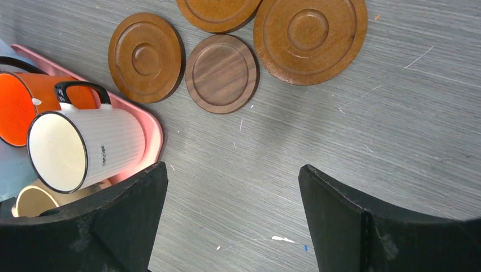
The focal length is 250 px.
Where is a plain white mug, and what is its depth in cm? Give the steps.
Pixel: (85, 143)
Endpoints: (59, 82), (101, 180)
Span in pixels = √((101 − 59)² + (180 − 82)²) = 107 px
Real span ≈ 11.1 cm
Depth = focal length × real span / span in pixels = 250 × 11.1 / 107 = 25.9 cm
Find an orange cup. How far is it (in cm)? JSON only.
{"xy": [27, 90], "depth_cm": 26.9}
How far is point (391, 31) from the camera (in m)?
0.229
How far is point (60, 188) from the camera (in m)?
0.263
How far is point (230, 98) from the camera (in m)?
0.284
